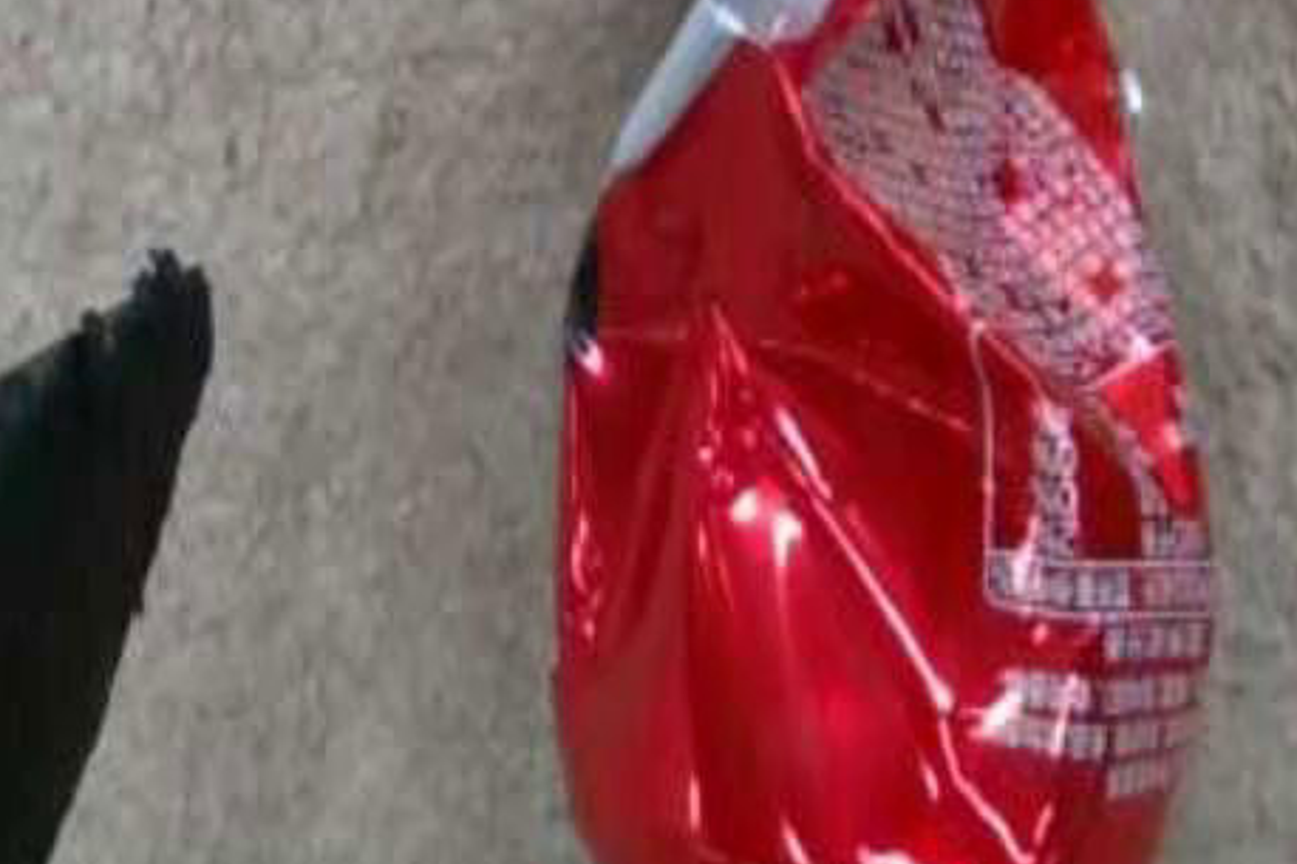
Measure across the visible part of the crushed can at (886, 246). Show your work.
Real span ≈ 5.6 cm
Endpoints: (584, 246), (1151, 246)
Apparent span = 1151 − 584 = 567 px
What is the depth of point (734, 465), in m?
0.12
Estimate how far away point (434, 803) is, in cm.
16.7
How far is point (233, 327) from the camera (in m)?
0.18
